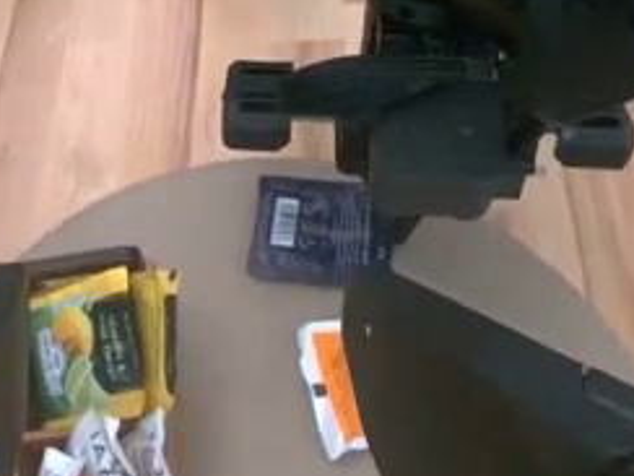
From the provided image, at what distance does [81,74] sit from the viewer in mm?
540

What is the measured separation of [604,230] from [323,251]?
0.144 meters

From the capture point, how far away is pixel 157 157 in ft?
1.667

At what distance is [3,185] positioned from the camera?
0.499 meters

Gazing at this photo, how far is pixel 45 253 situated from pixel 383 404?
0.412 metres

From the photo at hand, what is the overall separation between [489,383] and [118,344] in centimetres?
31.7

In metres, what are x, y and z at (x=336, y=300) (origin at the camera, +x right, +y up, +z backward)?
(0.008, -0.032, -0.465)

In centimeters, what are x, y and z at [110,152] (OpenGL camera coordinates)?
(-12.8, 5.3, -51.1)

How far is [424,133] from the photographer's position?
13.83 inches

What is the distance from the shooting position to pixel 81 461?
0.367 metres

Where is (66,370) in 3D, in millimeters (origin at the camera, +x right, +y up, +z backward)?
(-118, -64, -391)

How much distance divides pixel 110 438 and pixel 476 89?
210mm

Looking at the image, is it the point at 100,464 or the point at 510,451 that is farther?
the point at 100,464

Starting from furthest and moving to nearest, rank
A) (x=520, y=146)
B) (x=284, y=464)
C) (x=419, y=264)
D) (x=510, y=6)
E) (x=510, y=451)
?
(x=419, y=264)
(x=284, y=464)
(x=520, y=146)
(x=510, y=6)
(x=510, y=451)

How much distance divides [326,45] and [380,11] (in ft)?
0.608

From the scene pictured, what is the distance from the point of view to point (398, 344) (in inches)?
3.77

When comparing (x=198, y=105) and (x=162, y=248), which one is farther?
(x=198, y=105)

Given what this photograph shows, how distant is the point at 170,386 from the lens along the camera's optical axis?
37.4cm

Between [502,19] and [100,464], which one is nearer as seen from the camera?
[502,19]

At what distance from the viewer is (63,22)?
561 millimetres

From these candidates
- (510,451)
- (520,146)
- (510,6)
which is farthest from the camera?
(520,146)

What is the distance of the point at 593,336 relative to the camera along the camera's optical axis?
1.495 ft

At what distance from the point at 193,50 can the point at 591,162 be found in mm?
258
